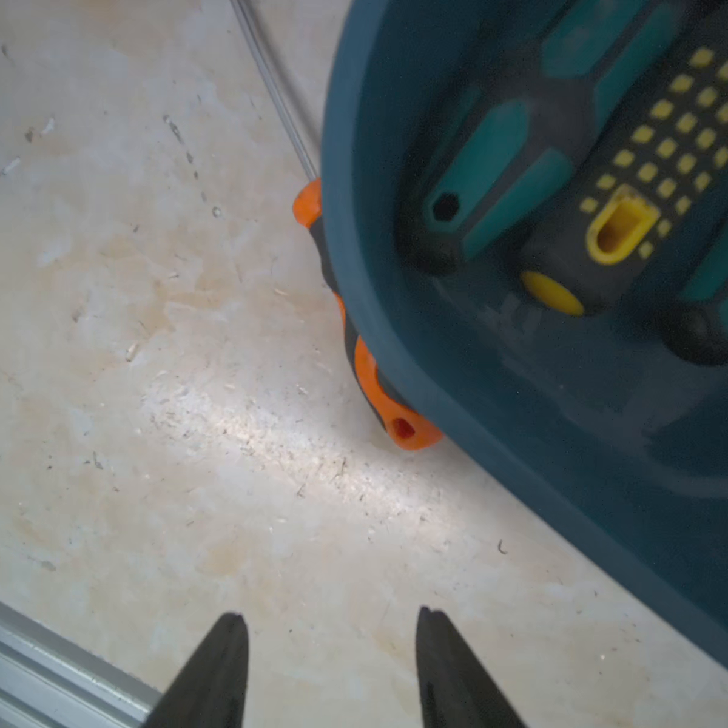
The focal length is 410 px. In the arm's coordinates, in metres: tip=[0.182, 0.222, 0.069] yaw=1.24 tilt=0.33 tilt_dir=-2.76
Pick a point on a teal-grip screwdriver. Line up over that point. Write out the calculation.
Teal-grip screwdriver: pixel (501, 147)
Where the gripper would land: (370, 495)
Offset right in the image ≈ 0.032 m
Offset up in the image ≈ 0.099 m
Image right, in the arm's axes = (cos(yaw), sin(yaw)) = (cos(1.24), sin(1.24)) = (0.325, 0.946)
Image up, in the arm's axes = (-sin(yaw), cos(yaw)) = (-0.946, 0.325)
Move = offset right * image right + offset up * image up = 0.032 * (0.325, 0.946) + 0.099 * (-0.946, 0.325) = (-0.083, 0.062) m
New position = tip + move = (0.182, 0.222) + (-0.083, 0.062) = (0.099, 0.284) m
Length of the move = sqrt((-0.083)^2 + 0.062^2) = 0.104 m
Already lined up (within 0.02 m)? 0.104 >= 0.02, so no
